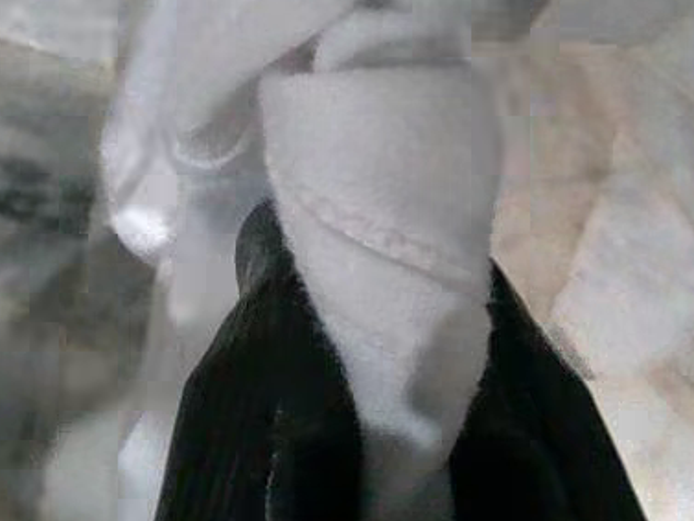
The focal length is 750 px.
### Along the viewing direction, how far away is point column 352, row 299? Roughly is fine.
Seen from the camera, point column 352, row 299 lies at a depth of 0.06 m.

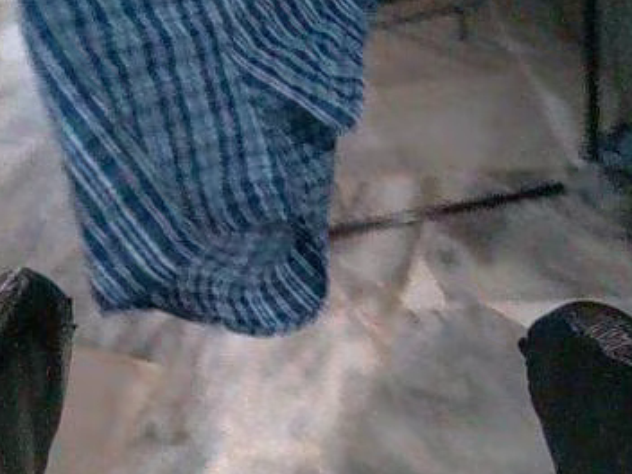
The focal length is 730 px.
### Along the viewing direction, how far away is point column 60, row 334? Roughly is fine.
Seen from the camera, point column 60, row 334 lies at a depth of 0.09 m.

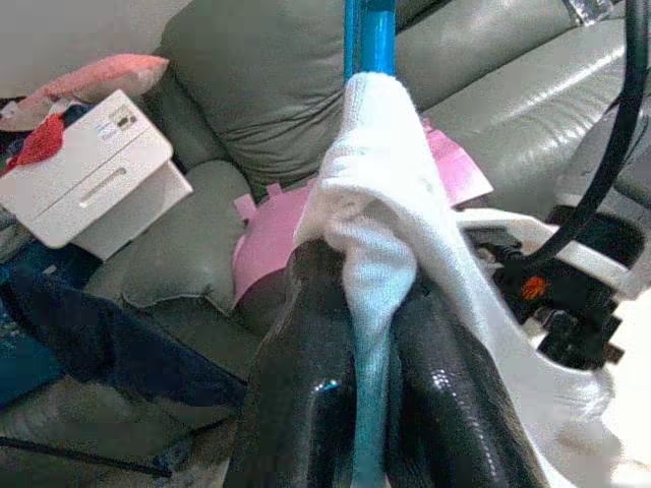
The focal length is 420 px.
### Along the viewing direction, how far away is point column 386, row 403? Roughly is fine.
Seen from the camera, point column 386, row 403 lies at a depth of 0.07 m.

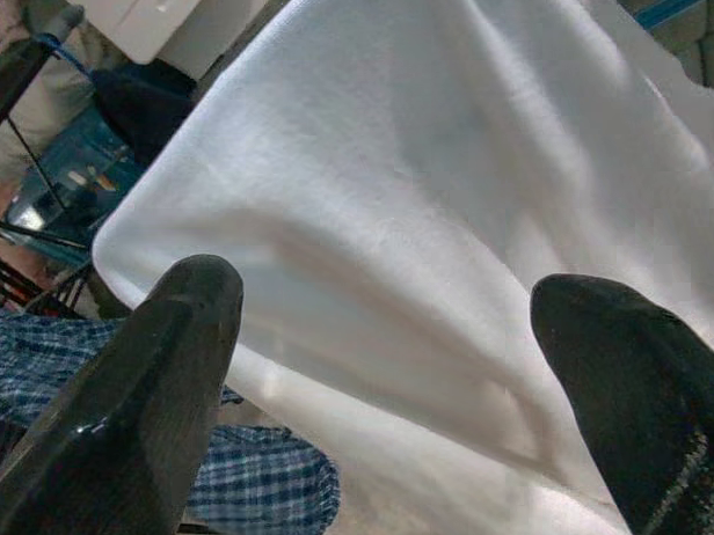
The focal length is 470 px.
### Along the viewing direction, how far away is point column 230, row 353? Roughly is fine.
Seen from the camera, point column 230, row 353 lies at a depth of 0.10 m.

